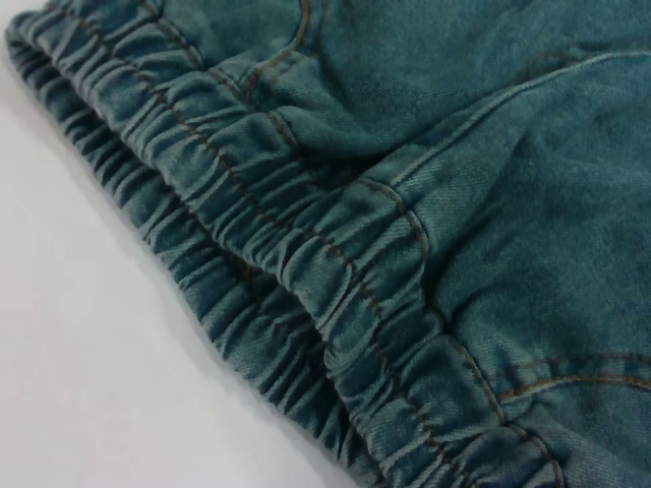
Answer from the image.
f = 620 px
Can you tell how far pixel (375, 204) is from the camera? Approx. 19cm.
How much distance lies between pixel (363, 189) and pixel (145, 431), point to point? Approx. 10cm.
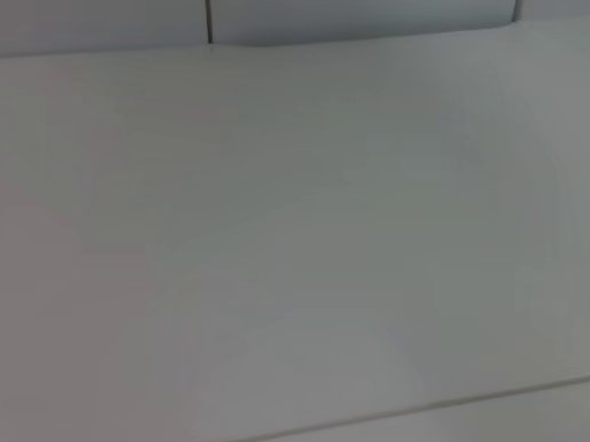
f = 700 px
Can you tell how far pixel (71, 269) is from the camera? Approx. 46cm.
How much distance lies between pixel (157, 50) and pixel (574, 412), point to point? Approx. 62cm.
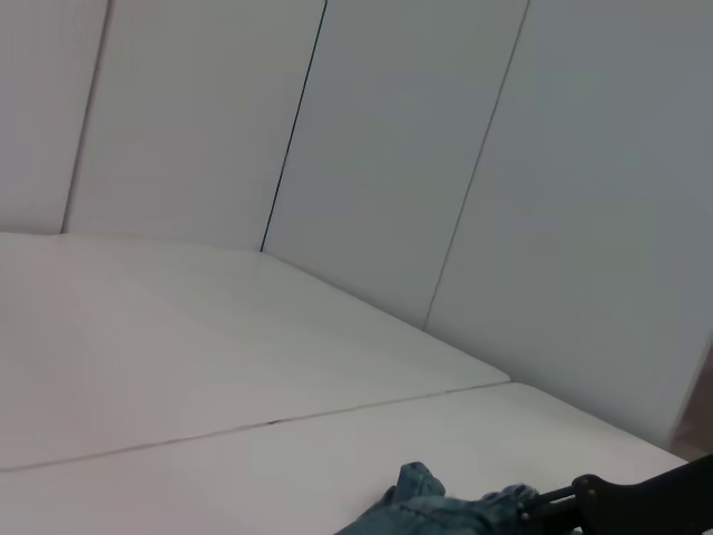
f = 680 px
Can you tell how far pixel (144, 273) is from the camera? Approx. 96cm.
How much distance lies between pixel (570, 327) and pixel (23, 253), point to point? Approx. 74cm.
